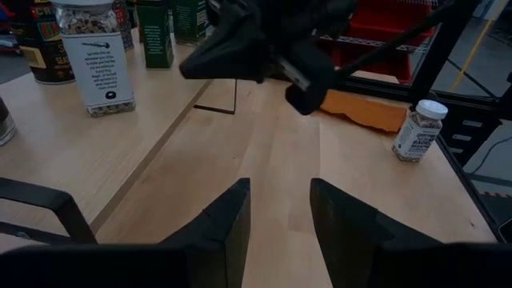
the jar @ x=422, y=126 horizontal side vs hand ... Right.
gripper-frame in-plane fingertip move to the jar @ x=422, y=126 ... Right 26.8 centimeters, down 6.2 centimeters.
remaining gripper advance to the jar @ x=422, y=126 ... 32.8 centimeters.
